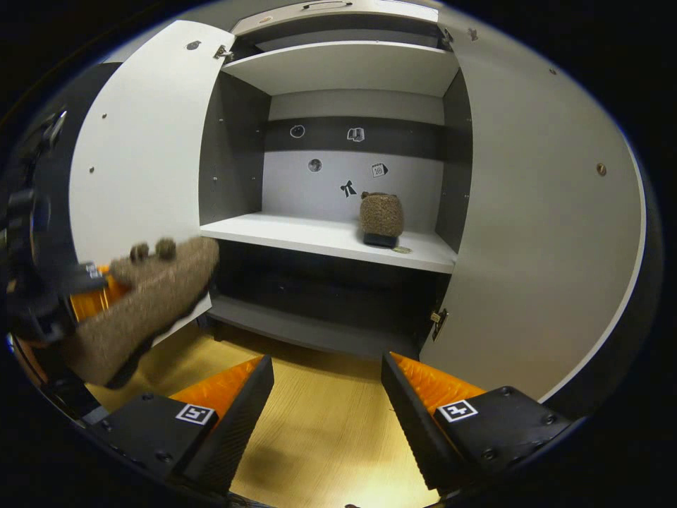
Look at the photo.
**Question:** Depth ordering question: pixel (310, 188) in front of pixel (297, 418) relative to the camera?
**Answer:** no

**Question:** Using depth, how far is pixel (192, 224) from pixel (328, 224)? Roughly is fine. Don't use digits.
**Answer:** eleven inches

**Question:** If you measured straight from pixel (310, 188) to pixel (510, 331) with a ruler, what would you get? Roughly is fine. Don't use digits.
**Answer:** twenty-two inches

**Question:** How far is it from pixel (403, 97) over to pixel (297, 418)? Roughly is fine. Don't use digits.
**Answer:** thirty-four inches

**Question:** How far away from the viewer does pixel (403, 97) sit? Roughly is fine. Don't use digits.
**Answer:** seventeen inches

